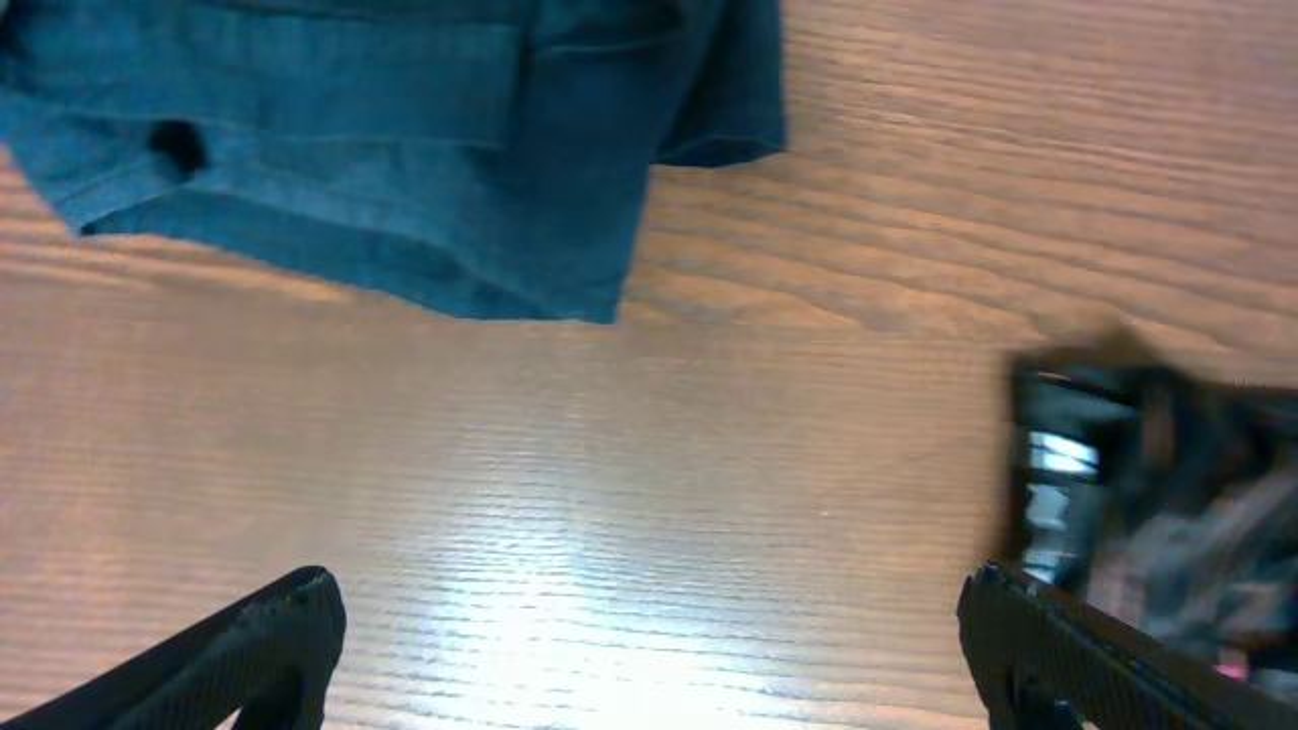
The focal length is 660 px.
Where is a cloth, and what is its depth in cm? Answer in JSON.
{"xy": [402, 144], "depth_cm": 24.3}
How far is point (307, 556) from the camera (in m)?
0.276
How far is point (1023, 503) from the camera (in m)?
0.304
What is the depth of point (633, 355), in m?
0.288
